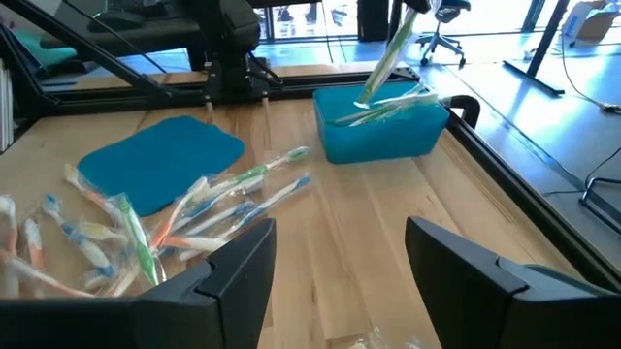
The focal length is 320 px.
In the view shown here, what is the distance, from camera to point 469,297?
7.0cm

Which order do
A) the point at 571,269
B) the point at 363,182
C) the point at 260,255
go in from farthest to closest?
the point at 363,182, the point at 571,269, the point at 260,255

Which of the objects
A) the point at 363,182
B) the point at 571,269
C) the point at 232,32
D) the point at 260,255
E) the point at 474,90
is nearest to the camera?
the point at 260,255

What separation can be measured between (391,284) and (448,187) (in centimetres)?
18.1

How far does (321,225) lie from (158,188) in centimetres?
22.6

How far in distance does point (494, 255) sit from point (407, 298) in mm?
254

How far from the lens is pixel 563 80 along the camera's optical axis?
266.8 centimetres

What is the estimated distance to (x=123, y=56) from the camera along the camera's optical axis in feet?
2.46

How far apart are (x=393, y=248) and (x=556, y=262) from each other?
0.17 meters

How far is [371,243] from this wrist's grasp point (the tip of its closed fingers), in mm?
258

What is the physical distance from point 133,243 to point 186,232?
5.4 centimetres

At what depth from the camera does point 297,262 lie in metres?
0.33

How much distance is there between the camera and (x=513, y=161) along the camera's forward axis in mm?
1857

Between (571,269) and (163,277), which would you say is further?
(571,269)

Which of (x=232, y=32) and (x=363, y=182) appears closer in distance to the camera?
(x=363, y=182)

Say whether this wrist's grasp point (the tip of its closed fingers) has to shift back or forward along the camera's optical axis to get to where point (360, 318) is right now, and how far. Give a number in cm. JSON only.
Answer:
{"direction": "forward", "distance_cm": 17.9}

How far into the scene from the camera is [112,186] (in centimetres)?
42.2

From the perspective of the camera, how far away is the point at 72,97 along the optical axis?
60.2 centimetres

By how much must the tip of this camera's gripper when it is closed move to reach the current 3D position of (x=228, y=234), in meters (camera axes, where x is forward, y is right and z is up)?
(0.245, -0.110, -0.050)

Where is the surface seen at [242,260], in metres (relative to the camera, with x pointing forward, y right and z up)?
(0.072, -0.017, -0.020)

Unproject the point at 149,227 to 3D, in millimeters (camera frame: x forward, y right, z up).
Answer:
(368, -196, -63)

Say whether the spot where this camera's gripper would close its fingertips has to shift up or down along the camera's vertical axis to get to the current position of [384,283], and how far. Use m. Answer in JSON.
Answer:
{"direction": "down", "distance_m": 0.092}

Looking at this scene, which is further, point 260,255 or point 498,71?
point 498,71

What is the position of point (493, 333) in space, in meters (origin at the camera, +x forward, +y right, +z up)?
(0.062, 0.035, -0.032)

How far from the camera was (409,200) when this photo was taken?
16.13 inches

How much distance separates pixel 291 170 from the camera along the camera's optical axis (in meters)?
0.46

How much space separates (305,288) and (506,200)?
0.29m
